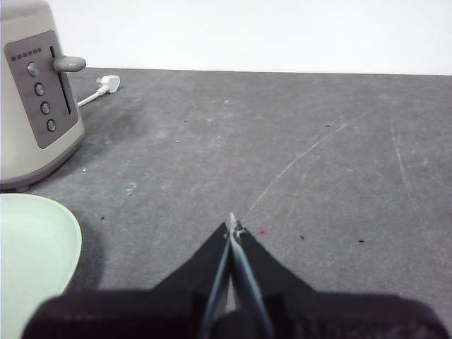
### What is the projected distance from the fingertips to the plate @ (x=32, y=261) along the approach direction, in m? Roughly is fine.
About 0.10m.

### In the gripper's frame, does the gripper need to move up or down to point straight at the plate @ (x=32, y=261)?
Go down.

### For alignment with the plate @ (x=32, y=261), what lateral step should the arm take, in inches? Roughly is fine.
6in left, approximately.

